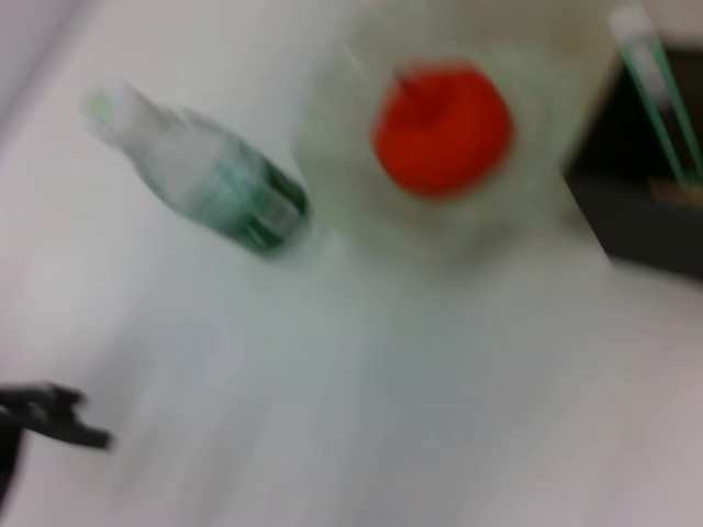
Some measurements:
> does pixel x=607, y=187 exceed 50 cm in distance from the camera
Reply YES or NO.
NO
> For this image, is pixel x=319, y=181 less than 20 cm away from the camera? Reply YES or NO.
NO
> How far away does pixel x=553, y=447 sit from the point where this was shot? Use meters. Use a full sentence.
Seen from the camera, pixel x=553, y=447 lies at a depth of 0.342 m.
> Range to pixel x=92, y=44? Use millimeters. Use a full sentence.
The distance between the lens and pixel x=92, y=44 is 757 mm.
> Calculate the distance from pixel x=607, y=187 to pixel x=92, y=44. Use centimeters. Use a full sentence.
Pixel x=607, y=187 and pixel x=92, y=44 are 66.5 cm apart.
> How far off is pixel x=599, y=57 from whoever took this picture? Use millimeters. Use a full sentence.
Measured from the camera, pixel x=599, y=57 is 409 mm away.
